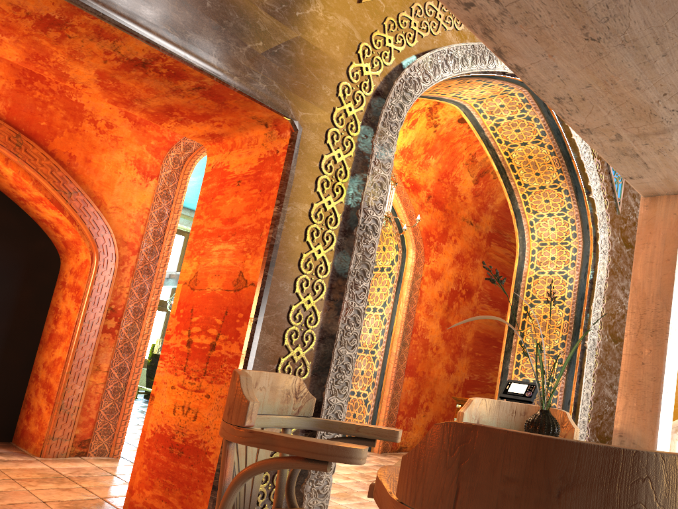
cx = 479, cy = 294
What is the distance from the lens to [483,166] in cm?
986

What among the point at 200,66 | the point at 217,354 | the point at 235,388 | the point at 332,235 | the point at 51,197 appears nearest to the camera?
the point at 235,388

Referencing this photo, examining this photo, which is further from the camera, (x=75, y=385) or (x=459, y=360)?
(x=459, y=360)

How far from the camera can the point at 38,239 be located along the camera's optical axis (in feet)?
19.2

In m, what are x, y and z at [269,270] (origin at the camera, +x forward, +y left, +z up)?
(3.52, 1.29, 0.15)

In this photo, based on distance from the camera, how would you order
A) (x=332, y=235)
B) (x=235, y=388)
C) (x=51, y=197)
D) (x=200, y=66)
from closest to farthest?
(x=235, y=388) → (x=200, y=66) → (x=332, y=235) → (x=51, y=197)

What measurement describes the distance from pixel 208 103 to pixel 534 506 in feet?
11.6

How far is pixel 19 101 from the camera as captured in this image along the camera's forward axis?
16.5 feet

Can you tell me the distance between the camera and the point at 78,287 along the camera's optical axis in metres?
5.57

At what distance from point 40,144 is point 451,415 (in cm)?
699

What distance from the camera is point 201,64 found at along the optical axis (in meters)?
3.14

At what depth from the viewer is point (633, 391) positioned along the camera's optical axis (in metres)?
3.14

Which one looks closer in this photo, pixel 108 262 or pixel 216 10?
pixel 216 10

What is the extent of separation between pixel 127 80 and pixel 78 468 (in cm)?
359

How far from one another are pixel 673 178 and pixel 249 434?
7.91 feet

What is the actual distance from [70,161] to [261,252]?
325 cm

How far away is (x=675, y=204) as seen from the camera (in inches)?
127

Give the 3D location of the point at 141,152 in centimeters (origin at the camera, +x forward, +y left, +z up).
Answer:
(585, 348, 148)

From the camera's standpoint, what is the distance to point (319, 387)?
384cm

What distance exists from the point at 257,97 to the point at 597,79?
220 centimetres

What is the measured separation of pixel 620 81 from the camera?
219 cm

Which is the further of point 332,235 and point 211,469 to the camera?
point 332,235

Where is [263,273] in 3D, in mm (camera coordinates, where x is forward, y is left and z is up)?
(3506, 1319, 134)
